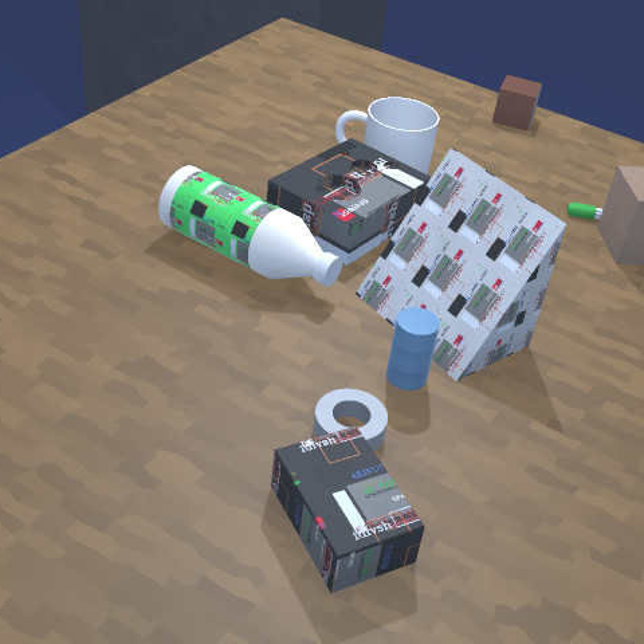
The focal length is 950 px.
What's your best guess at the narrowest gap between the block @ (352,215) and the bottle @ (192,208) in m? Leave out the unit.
0.029
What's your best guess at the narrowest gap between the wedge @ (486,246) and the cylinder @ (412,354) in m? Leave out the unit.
0.016
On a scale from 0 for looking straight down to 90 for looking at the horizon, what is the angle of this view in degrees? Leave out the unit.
51
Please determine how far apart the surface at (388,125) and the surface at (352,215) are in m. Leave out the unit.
0.221
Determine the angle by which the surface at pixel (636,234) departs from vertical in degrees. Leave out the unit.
0
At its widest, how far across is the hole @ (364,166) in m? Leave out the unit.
0.030
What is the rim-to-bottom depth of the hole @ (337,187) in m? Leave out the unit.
0.013
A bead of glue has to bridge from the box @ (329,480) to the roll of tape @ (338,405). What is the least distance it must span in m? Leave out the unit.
0.006
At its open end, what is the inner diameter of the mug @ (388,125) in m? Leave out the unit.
0.078
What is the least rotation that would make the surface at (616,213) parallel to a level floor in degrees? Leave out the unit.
90
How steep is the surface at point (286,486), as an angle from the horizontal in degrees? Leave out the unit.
89
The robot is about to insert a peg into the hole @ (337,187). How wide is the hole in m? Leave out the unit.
0.051
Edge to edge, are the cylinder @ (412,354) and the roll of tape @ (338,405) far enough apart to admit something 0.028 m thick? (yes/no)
Yes
